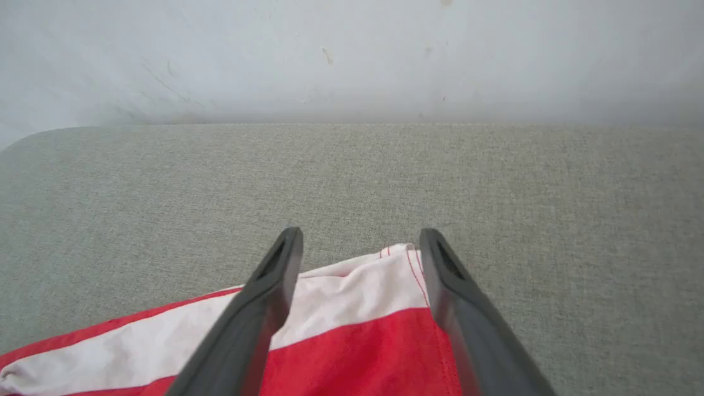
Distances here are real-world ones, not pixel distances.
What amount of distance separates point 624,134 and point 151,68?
0.521 m

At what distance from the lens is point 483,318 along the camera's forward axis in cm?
7.3

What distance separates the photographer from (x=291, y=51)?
338 millimetres

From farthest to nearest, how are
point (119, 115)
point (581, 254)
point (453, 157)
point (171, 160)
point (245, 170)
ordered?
1. point (119, 115)
2. point (171, 160)
3. point (245, 170)
4. point (453, 157)
5. point (581, 254)

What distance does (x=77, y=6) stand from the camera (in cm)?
34.7

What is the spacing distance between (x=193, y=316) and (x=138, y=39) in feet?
1.180

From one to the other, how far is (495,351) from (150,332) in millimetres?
202

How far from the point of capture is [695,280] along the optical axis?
0.491ft

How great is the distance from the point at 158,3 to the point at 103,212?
8.56 inches

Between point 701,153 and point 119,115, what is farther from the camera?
point 119,115

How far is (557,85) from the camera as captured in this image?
0.292 metres

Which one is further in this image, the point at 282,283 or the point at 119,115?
the point at 119,115

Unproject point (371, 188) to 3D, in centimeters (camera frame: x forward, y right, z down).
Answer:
(23.1, 1.4, -0.7)

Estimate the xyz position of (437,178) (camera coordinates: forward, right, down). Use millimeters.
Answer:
(223, 61, -14)

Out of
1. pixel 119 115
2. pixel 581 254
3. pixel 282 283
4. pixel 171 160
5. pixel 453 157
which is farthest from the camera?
pixel 119 115

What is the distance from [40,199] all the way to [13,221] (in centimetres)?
3.4

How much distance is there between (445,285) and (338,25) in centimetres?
28.5

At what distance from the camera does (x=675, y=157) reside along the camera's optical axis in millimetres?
190

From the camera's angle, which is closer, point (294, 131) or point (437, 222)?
point (437, 222)

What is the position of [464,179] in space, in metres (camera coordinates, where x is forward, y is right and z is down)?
(0.217, 0.079, -0.013)

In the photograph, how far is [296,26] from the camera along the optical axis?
30.8 cm

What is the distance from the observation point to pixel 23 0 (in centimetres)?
35.5

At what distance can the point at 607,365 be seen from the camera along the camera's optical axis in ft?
0.462
